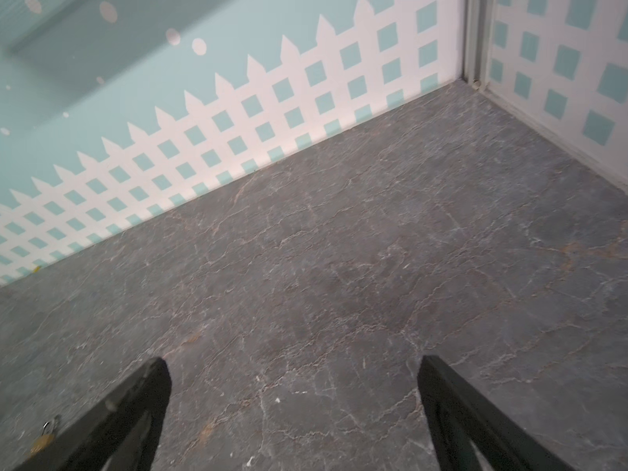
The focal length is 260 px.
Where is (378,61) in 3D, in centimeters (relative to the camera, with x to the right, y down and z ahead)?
(10.6, -27.1, 43.7)

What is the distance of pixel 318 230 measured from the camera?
1.157 ft

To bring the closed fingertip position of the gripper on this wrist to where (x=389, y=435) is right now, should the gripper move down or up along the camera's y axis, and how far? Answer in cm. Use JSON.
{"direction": "down", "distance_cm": 9.4}

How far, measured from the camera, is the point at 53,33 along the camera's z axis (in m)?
0.338

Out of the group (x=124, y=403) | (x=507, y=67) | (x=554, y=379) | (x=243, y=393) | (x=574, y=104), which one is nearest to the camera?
(x=124, y=403)

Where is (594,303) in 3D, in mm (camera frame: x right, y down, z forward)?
(210, 47, 217)

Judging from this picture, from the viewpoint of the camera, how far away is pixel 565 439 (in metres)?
0.183

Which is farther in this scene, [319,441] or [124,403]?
[319,441]

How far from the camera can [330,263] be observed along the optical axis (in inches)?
12.43

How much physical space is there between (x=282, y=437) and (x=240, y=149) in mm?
438

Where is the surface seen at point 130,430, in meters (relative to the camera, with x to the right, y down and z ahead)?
(-0.055, 0.055, 0.077)

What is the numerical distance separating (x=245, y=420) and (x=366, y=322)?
14.2cm

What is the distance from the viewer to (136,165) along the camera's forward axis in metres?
0.489

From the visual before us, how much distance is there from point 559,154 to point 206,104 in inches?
19.16

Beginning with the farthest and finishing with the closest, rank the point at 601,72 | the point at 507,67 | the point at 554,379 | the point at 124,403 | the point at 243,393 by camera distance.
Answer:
the point at 507,67 → the point at 601,72 → the point at 243,393 → the point at 554,379 → the point at 124,403

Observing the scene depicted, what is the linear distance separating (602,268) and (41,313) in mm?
794

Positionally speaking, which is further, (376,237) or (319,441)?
(376,237)

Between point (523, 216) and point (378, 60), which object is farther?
point (378, 60)

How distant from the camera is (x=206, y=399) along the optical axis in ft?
0.886

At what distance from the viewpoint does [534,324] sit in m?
0.221

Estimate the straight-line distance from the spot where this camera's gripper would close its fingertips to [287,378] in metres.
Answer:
0.181

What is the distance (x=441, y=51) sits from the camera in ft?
1.451

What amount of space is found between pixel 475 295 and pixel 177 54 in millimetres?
489

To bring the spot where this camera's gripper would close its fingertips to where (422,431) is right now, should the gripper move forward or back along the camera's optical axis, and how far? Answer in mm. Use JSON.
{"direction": "forward", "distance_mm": 110}

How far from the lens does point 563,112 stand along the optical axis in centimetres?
34.3

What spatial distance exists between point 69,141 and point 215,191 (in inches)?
10.60

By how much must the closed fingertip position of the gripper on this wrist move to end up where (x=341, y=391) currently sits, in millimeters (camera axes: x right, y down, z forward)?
(31, 79, 141)
